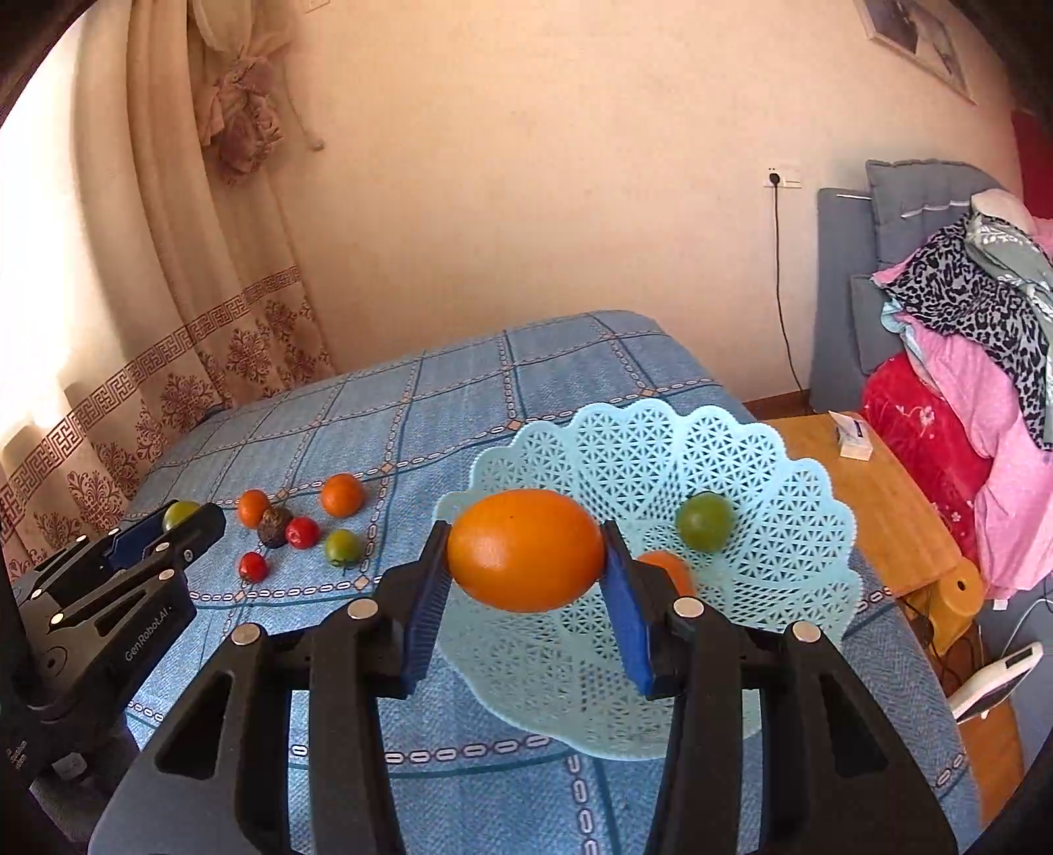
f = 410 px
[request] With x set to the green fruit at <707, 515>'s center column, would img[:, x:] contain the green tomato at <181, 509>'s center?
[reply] no
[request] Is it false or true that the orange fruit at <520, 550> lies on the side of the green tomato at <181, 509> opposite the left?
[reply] true
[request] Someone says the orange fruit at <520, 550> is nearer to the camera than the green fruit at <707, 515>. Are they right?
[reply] yes
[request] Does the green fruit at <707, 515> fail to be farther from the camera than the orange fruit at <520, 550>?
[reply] no
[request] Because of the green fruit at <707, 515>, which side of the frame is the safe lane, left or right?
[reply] left
